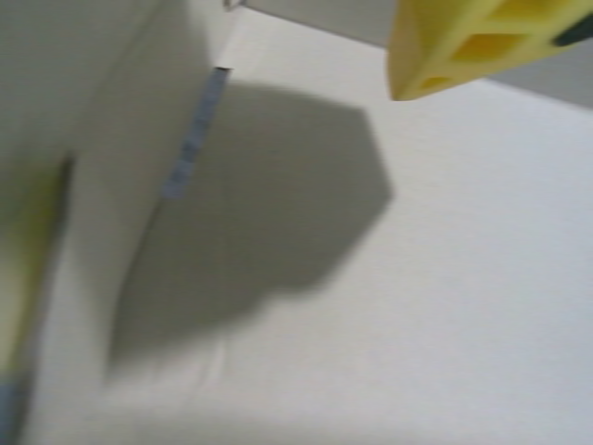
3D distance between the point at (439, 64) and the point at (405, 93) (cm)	1.4
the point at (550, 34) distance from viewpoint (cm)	6.2
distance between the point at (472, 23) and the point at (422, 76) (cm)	1.8
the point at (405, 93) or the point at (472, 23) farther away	point at (405, 93)
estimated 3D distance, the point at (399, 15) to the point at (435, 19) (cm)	2.2
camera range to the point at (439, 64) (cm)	7.1
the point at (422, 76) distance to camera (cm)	7.6
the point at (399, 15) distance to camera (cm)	8.1
